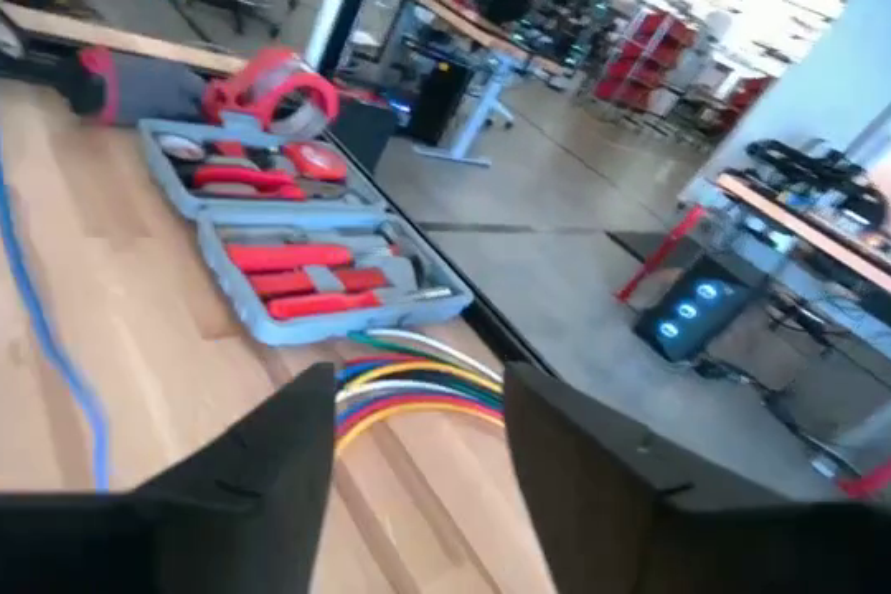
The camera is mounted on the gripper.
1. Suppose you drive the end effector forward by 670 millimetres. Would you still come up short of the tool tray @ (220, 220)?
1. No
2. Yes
1
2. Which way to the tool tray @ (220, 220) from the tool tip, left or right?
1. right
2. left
2
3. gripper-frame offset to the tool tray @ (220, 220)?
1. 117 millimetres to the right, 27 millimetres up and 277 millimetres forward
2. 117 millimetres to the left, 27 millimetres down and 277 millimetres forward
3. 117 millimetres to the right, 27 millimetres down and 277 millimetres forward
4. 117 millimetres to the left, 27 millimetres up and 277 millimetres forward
2
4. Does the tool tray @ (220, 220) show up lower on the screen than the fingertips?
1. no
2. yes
1
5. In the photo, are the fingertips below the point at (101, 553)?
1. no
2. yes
1
